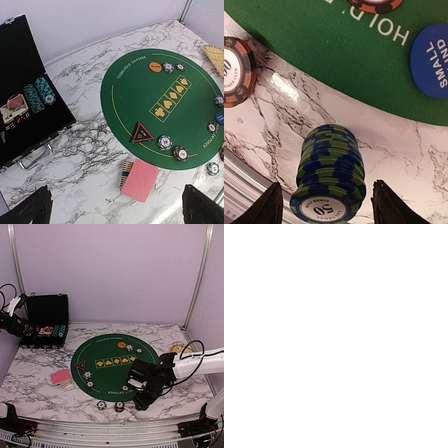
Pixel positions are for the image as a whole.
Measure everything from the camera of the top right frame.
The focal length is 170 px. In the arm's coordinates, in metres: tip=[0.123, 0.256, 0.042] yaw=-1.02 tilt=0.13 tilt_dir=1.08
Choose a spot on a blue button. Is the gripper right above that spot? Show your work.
Blue button: pixel (438, 61)
Going straight down, the gripper lands at: (328, 191)
Error right in the image: about 0.069 m
Error up in the image: about 0.077 m
Image right, in the arm's axes = (cos(yaw), sin(yaw)) = (cos(-1.02), sin(-1.02)) = (0.523, -0.852)
Image up, in the arm's axes = (-sin(yaw), cos(yaw)) = (0.852, 0.523)
Move = error right * image right + error up * image up = 0.069 * (0.523, -0.852) + 0.077 * (0.852, 0.523) = (0.102, -0.019) m
New position = tip + move = (0.123, 0.256) + (0.102, -0.019) = (0.225, 0.237) m
Distance to move = sqrt(0.102^2 + (-0.019)^2) = 0.104 m
Lined up (within 0.02 m)? 0.104 >= 0.02, so no
